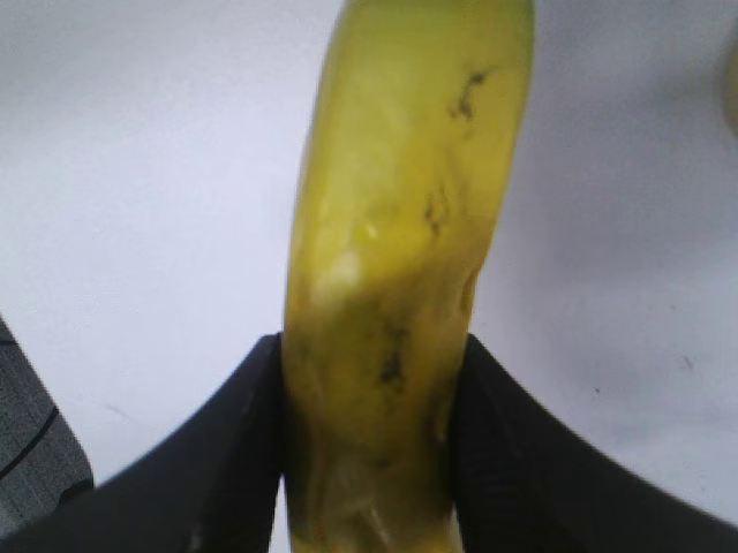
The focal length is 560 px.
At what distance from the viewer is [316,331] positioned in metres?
0.10

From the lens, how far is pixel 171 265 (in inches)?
7.92

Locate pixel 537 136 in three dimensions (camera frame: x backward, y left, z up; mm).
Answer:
(-179, -52, 37)

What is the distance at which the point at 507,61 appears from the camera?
9.6cm

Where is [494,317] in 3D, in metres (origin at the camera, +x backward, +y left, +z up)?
(-0.205, -0.044, -0.023)

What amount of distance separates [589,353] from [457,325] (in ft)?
0.41

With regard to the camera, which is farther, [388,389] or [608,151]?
[608,151]

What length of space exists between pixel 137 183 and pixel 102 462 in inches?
4.90

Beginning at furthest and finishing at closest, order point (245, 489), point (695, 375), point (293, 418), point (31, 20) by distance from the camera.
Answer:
point (695, 375) → point (31, 20) → point (293, 418) → point (245, 489)

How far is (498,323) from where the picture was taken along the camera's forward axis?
20.6 centimetres

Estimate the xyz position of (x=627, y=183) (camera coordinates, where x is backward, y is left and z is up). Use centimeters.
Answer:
(-18.4, -8.3, 2.3)

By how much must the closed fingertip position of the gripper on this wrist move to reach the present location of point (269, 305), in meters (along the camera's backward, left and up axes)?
(-0.085, 0.036, 0.007)

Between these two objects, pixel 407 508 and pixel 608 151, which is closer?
pixel 407 508

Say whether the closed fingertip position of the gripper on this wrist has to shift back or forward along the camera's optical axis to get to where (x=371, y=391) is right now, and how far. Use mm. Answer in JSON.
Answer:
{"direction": "back", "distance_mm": 25}

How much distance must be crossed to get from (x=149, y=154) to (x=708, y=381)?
21.6 cm

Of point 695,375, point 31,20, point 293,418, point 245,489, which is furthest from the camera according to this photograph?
point 695,375

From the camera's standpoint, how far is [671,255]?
7.62 inches

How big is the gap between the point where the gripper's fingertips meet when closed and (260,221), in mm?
89

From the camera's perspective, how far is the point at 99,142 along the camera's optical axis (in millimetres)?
185

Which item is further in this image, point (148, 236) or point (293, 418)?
point (148, 236)

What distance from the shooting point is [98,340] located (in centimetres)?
21.4

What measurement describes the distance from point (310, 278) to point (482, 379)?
0.03 m

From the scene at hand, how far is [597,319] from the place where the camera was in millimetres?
204

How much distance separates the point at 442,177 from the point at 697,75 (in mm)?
122

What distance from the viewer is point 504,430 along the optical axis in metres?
0.08

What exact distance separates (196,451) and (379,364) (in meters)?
0.03

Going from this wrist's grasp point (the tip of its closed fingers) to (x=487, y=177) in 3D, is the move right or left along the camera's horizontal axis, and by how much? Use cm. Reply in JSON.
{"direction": "right", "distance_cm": 2.1}
